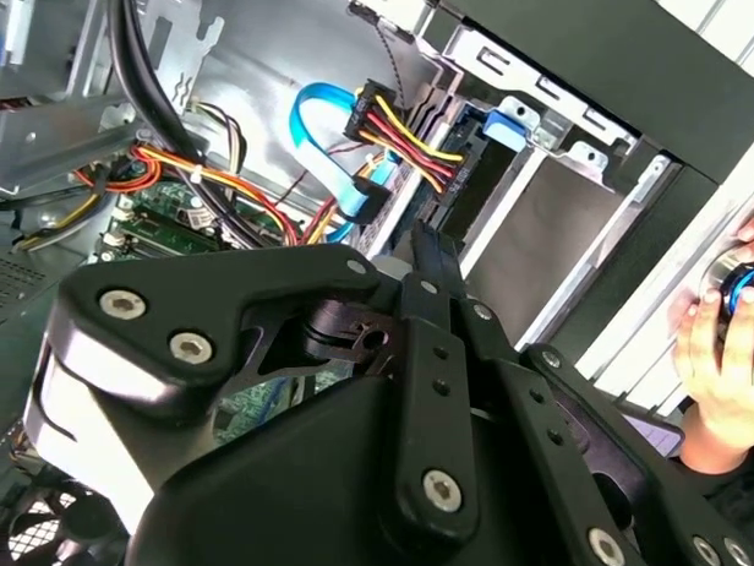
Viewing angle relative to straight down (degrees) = 25
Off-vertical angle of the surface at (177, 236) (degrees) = 19
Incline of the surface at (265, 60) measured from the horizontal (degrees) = 0
